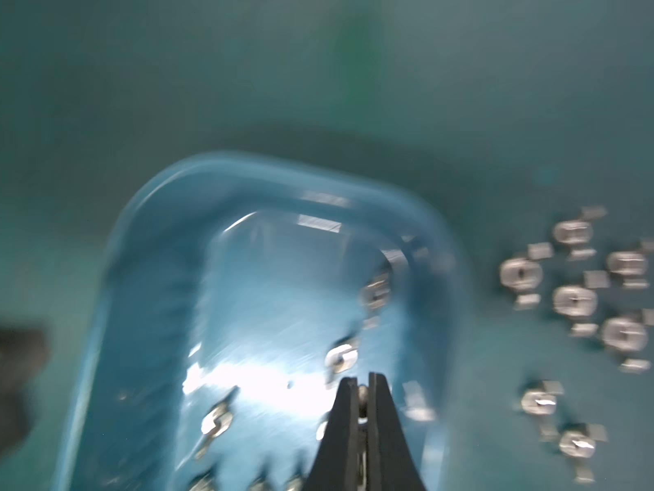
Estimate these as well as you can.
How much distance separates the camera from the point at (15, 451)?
0.202 m

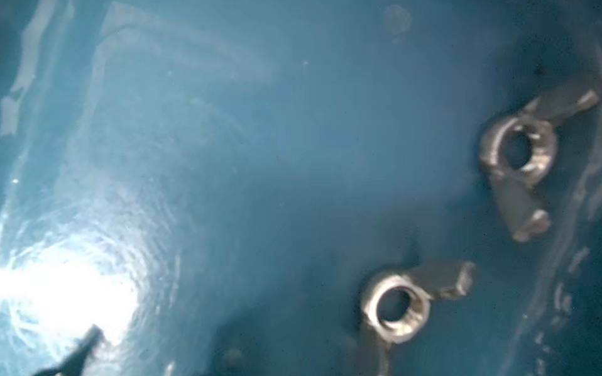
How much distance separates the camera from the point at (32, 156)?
0.091 m

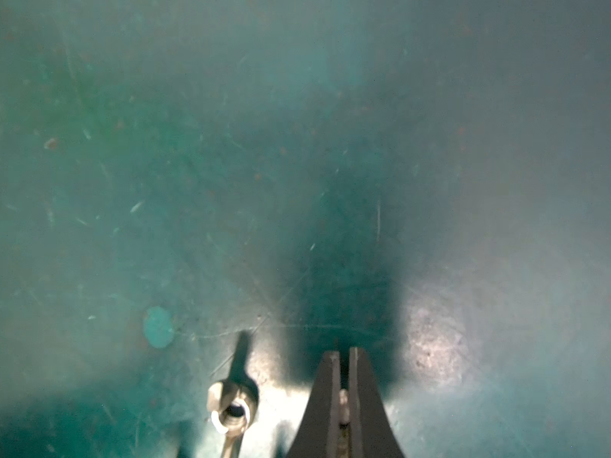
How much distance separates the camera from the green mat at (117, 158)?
0.100 m

